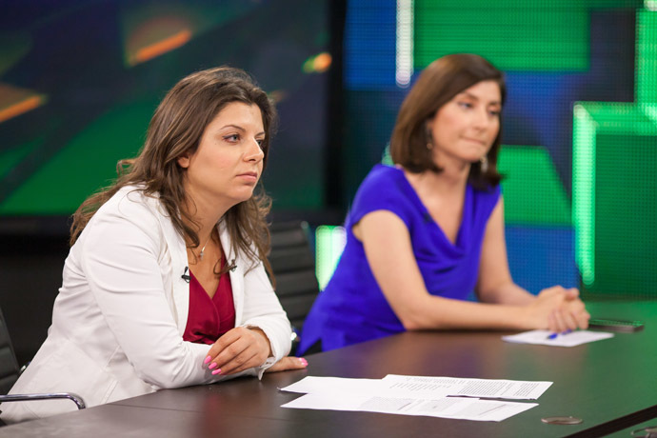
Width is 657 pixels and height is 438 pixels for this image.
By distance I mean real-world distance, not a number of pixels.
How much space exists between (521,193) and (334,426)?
6092 millimetres

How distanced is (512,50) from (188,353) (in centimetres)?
564

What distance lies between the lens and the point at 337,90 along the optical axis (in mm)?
9050

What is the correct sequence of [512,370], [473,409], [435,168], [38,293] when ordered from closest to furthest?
[473,409] → [512,370] → [435,168] → [38,293]

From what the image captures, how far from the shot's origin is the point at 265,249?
4357 millimetres

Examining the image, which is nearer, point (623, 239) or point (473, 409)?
point (473, 409)

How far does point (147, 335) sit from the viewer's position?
3.43m

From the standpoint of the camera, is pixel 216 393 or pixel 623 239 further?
pixel 623 239

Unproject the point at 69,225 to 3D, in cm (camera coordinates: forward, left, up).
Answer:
(723, 116, -3)

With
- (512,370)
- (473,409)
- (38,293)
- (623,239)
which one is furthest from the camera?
(623,239)

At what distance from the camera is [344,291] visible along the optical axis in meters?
5.45

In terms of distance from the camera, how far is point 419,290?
4.94 meters

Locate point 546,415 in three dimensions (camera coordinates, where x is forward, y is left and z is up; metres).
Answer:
(2.95, -0.40, -0.36)

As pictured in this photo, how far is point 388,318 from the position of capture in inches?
208

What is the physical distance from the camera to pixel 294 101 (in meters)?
8.81

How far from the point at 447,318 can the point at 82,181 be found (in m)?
3.08

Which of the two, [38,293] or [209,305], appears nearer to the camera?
[209,305]

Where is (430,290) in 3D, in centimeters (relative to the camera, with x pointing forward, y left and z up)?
(538, -34, -24)

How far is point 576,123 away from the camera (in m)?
8.63

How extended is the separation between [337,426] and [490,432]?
0.93 feet

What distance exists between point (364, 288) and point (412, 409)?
7.72 ft

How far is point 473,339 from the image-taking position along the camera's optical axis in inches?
181

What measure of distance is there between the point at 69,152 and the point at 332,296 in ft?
7.65
